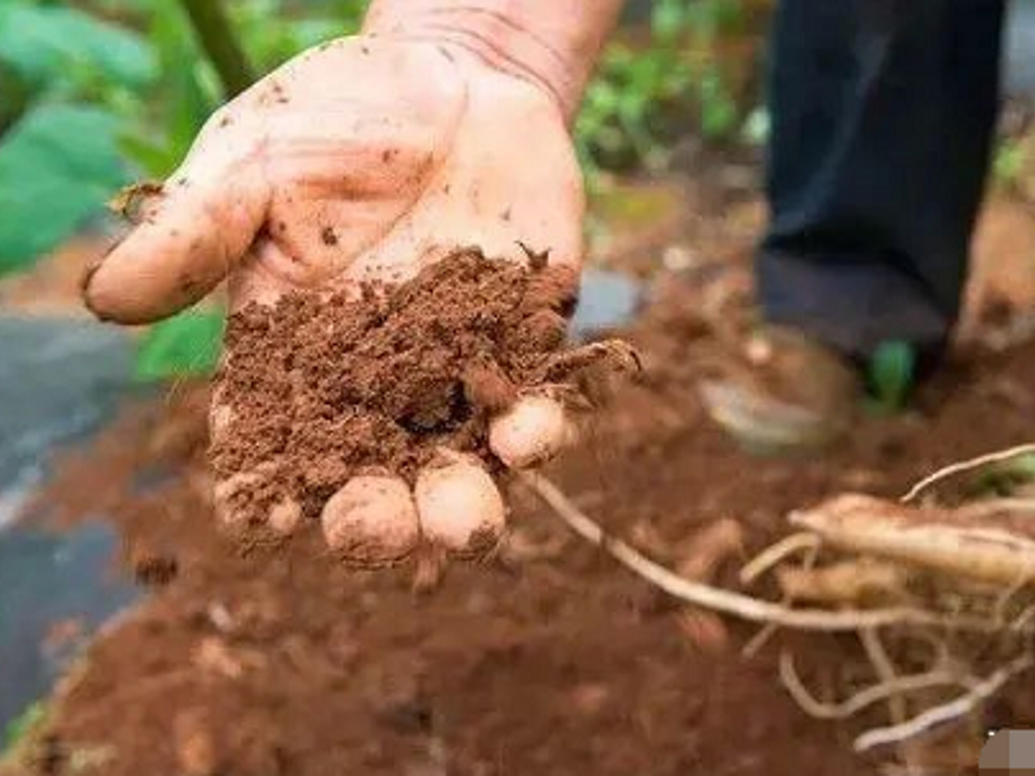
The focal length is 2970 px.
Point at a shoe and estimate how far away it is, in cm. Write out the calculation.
Position in the image: (785, 393)
Edges: (703, 400), (859, 388)
Span in the image = sqrt((859 - 703)^2 + (400 - 388)^2) = 156 px
Physical span: about 12.0 cm
Depth = focal length * physical span / span in the image = 2970 * 12.0 / 156 = 228.5 cm
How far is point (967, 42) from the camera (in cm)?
220.8
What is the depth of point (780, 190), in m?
2.321
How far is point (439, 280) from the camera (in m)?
1.607
